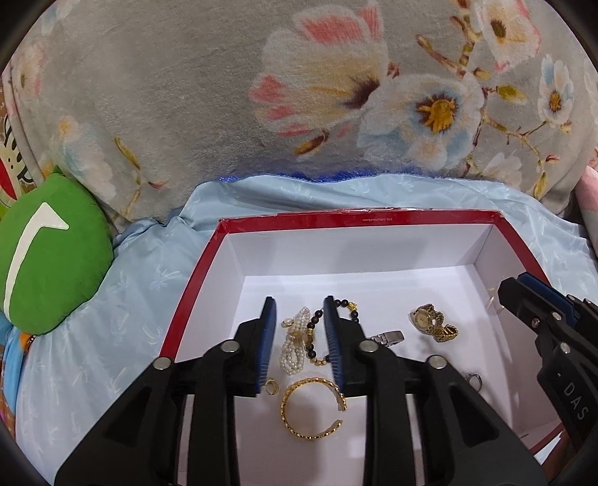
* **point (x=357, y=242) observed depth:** 23.7 centimetres.
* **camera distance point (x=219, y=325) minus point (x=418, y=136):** -7.7 centimetres.
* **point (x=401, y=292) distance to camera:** 24.1 centimetres.
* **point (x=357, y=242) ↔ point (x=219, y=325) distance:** 16.6 centimetres.
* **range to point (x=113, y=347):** 20.5 centimetres.
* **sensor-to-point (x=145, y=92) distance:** 20.8 centimetres.
